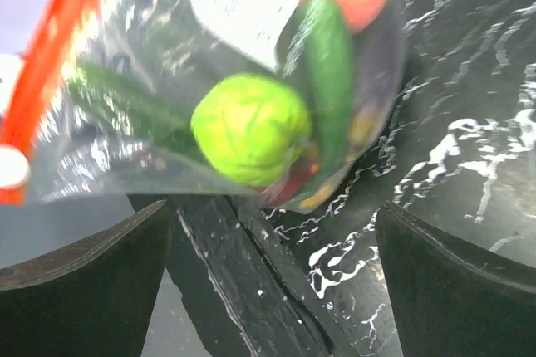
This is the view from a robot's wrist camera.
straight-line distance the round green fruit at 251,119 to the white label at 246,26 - 4.8 cm
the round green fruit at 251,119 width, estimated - 6.4 cm
